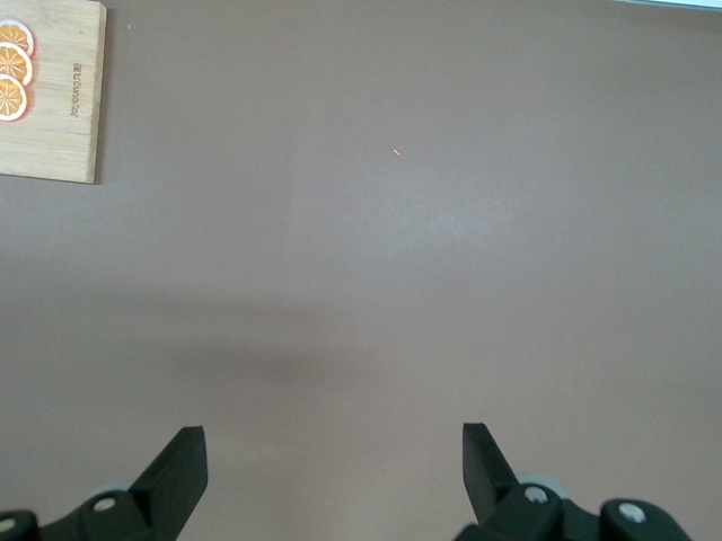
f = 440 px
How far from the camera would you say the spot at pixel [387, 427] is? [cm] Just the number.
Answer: 62.4
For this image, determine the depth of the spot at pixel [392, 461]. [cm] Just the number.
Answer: 62.8
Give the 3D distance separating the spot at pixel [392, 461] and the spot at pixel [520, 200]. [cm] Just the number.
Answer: 41.4
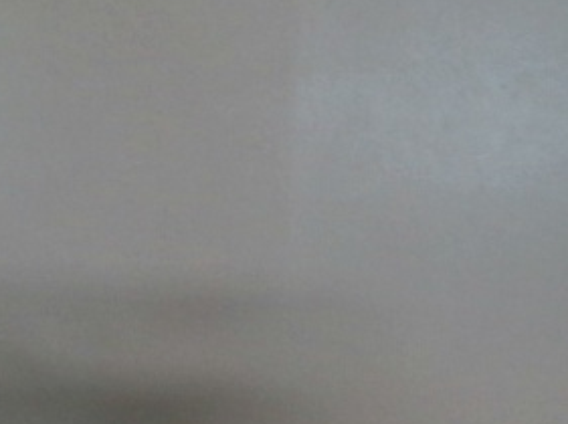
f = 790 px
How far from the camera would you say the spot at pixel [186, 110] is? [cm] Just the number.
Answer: 56.0
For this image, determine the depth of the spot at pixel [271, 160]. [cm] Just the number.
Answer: 55.8
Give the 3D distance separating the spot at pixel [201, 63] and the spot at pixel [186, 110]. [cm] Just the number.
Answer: 3.3
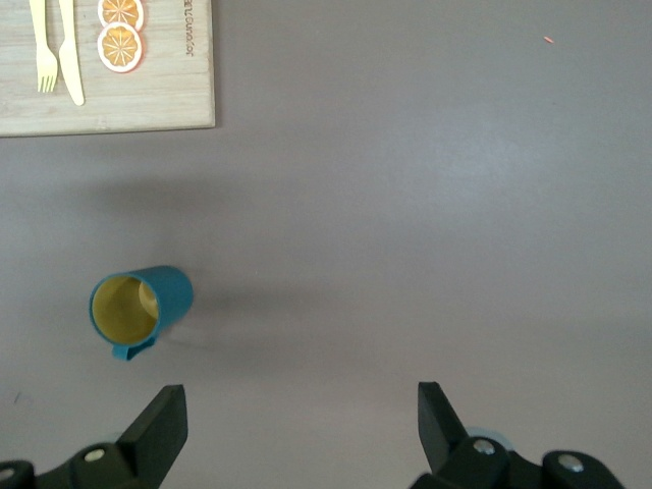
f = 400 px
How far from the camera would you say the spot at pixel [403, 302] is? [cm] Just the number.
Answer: 49.8
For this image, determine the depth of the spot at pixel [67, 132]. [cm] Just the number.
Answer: 49.5
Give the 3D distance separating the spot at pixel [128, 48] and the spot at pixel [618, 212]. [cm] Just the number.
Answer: 62.7
